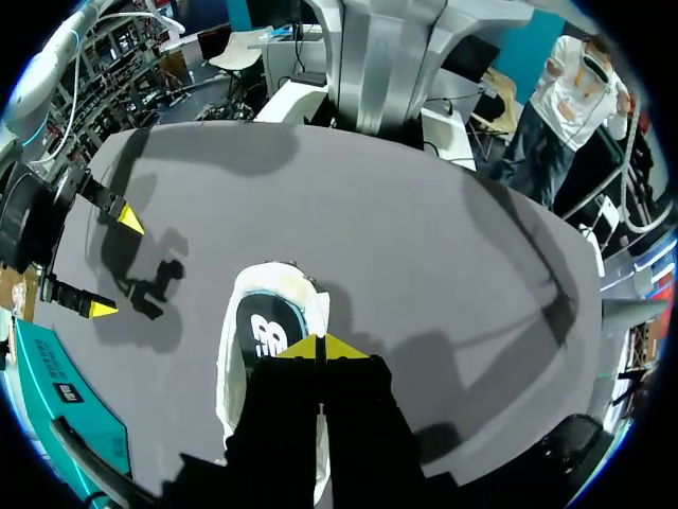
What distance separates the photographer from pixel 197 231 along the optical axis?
28.3 centimetres

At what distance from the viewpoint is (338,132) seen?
35.9cm

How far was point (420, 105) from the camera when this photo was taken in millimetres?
588

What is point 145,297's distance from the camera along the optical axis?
0.796ft

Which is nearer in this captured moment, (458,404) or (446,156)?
(458,404)

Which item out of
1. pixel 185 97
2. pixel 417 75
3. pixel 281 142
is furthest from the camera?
pixel 185 97

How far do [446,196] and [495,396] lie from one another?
0.320 m

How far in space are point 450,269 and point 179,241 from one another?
0.388m

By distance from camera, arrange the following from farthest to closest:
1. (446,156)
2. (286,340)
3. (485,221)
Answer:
(446,156), (485,221), (286,340)

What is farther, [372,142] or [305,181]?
[372,142]

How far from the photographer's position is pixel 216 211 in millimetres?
296

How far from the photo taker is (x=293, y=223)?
29.2 cm

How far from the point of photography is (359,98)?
553 millimetres

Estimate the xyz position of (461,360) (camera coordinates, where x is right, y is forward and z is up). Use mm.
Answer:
(168, 230, -137)

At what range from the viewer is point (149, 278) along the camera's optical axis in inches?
9.98

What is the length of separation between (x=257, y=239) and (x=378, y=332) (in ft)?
0.622

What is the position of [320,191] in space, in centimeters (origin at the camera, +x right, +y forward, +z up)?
(-1.5, 31.1, 8.8)

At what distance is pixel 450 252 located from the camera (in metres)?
0.283

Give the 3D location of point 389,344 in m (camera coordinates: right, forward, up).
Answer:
(0.068, 0.239, -0.105)

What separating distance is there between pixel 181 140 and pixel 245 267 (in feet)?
1.143

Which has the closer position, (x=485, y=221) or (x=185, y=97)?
(x=485, y=221)

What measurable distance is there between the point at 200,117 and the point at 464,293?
2.057m

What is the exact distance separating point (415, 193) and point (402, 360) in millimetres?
236
